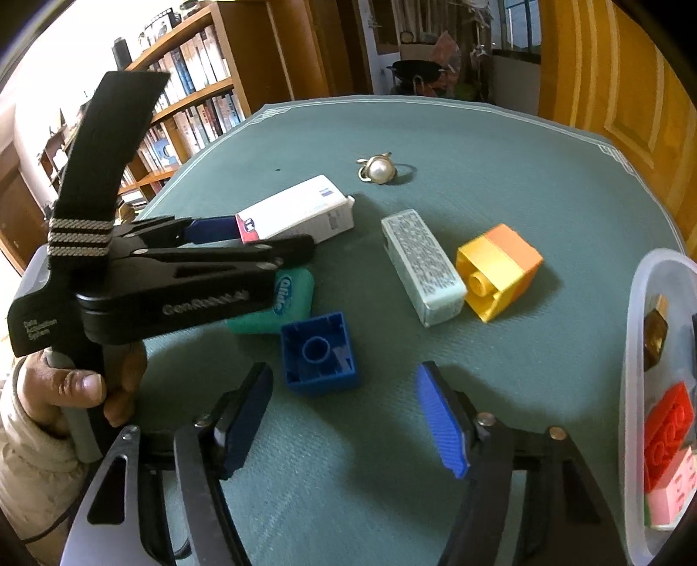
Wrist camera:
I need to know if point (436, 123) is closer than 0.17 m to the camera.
No.

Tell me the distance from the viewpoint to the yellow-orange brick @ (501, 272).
The z-distance from the camera to the yellow-orange brick @ (501, 272) is 0.111 m.

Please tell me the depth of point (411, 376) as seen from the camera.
Point (411, 376) lies at roughly 0.123 m from the camera.

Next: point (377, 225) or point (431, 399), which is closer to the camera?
Looking at point (377, 225) and point (431, 399), what sits nearer the lens is point (431, 399).

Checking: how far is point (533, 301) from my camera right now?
Relative to the camera, point (533, 301) sits at a depth of 0.130 m.

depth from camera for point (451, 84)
In this image, the depth of point (451, 84) is roughly 1.805 m.

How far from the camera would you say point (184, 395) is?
From where the picture was taken, point (184, 395) is about 0.136 m away.

